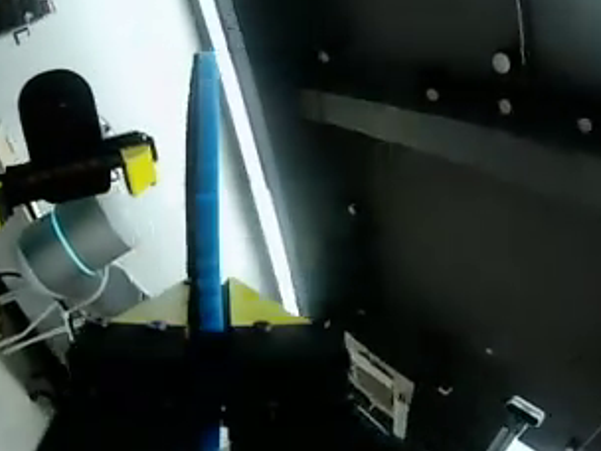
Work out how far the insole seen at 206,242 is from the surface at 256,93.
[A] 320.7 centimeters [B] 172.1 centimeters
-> A
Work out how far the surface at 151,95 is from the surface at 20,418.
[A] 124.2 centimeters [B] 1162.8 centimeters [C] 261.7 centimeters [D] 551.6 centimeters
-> C
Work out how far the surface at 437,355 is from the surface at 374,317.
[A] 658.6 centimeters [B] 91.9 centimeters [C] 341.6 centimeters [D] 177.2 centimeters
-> B
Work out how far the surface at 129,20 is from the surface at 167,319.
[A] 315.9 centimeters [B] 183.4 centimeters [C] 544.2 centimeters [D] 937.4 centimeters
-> A
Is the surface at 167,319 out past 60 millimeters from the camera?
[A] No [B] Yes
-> B
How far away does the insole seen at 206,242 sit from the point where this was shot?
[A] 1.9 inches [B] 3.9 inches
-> B
